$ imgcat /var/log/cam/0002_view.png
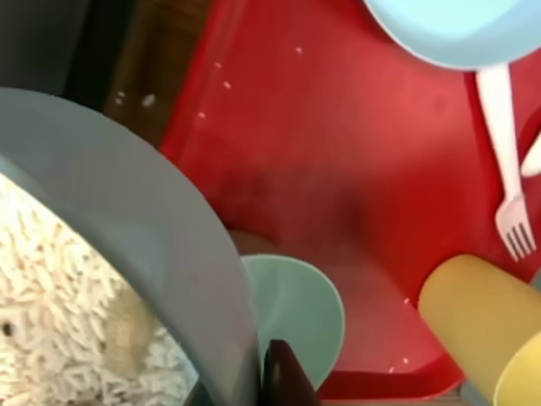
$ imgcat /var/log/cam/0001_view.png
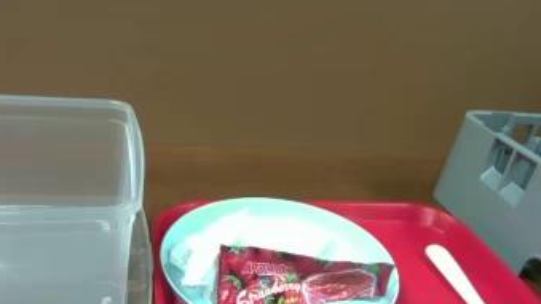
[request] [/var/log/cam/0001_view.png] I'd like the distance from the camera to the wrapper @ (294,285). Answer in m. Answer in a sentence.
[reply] The range from the camera to the wrapper @ (294,285) is 0.362 meters.
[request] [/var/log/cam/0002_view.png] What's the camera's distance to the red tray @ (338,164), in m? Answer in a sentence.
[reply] The camera is separated from the red tray @ (338,164) by 0.283 meters.
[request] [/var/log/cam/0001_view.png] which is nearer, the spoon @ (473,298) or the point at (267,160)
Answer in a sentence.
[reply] Between the point at (267,160) and the spoon @ (473,298), the nearer to the camera turns out to be the spoon @ (473,298).
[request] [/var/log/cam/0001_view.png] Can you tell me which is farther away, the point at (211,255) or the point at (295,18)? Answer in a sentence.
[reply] Depth comparison of the point at (211,255) and the point at (295,18): the farther is the point at (295,18).
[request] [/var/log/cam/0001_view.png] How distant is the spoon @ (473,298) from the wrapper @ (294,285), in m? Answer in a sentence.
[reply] The spoon @ (473,298) lies at a distance from the wrapper @ (294,285) of about 0.156 meters.
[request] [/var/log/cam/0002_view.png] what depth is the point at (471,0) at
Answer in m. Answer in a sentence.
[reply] The distance between the lens and the point at (471,0) is 0.267 meters.
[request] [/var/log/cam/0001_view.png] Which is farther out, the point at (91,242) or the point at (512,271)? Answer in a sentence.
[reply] Of the point at (91,242) and the point at (512,271), the one with the larger depth is the point at (512,271).
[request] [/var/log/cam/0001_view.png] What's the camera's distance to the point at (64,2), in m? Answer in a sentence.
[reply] In camera coordinates, the point at (64,2) has a depth of 0.537 meters.
